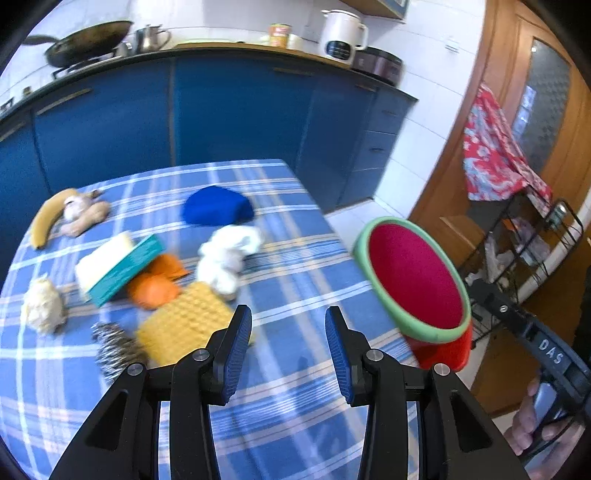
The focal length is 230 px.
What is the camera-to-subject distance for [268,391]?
16.3 cm

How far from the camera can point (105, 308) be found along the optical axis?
175 mm

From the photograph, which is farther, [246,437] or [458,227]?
[458,227]

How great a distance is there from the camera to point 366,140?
1.011m

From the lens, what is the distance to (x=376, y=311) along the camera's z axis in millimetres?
236

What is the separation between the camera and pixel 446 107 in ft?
2.755

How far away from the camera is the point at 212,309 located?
180 millimetres

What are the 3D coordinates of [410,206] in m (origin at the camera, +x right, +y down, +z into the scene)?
(0.775, -0.294, 1.308)

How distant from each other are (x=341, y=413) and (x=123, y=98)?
683 mm

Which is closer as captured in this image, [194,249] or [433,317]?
[194,249]

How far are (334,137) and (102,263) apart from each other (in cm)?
93.2

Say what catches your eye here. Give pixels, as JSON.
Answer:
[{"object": "dark countertop", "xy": [222, 50]}, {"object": "wooden door", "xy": [517, 122]}]

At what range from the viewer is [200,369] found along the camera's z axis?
6.8cm

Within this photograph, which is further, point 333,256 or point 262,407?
point 333,256

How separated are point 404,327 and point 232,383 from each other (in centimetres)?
24.9

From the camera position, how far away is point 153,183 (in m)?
0.330

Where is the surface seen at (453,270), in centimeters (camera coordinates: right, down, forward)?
(32.9, 3.6, 37.3)

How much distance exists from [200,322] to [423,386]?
16.5 centimetres
